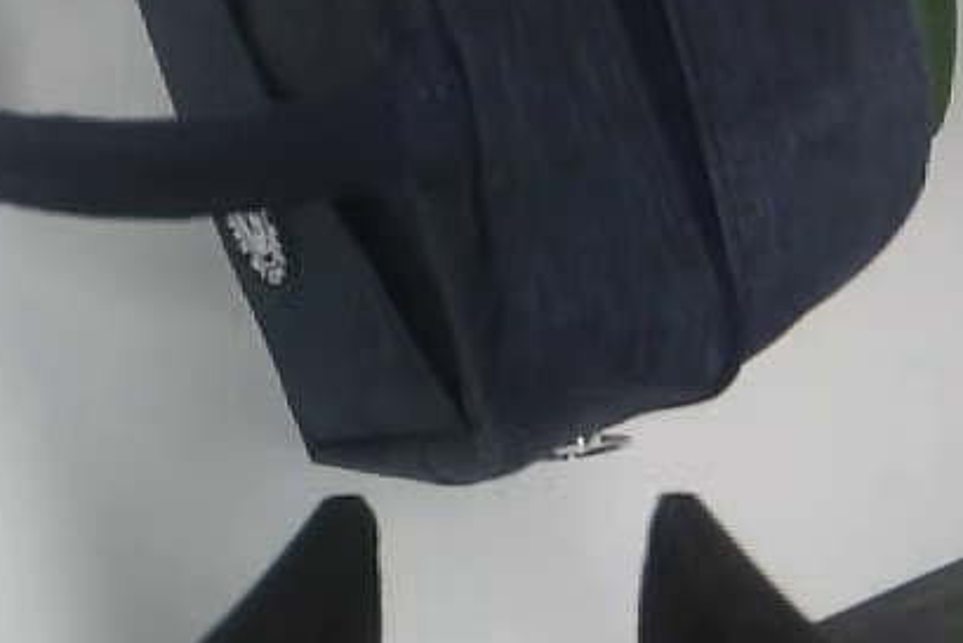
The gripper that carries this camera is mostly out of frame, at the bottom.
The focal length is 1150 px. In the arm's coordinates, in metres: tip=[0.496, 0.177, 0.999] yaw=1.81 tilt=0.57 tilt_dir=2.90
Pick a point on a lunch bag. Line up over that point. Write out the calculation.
Lunch bag: at (516, 76)
Going straight down, the gripper lands at: (271, 486)
Offset right in the image ≈ 0.018 m
Offset up in the image ≈ 0.076 m
Image right, in the arm's axes = (cos(yaw), sin(yaw)) = (cos(1.81), sin(1.81)) = (-0.237, 0.972)
Image up, in the arm's axes = (-sin(yaw), cos(yaw)) = (-0.972, -0.237)
Move = offset right · image right + offset up · image up = 0.018 · (-0.237, 0.972) + 0.076 · (-0.972, -0.237) = (-0.078, -0.001) m
Target = tip + move = (0.496, 0.177) + (-0.078, -0.001) = (0.418, 0.176) m
Distance to move = √((-0.078)² + (-0.001)²) = 0.078 m
Lined up before moving (within 0.02 m)? 0.078 ≥ 0.02, so no
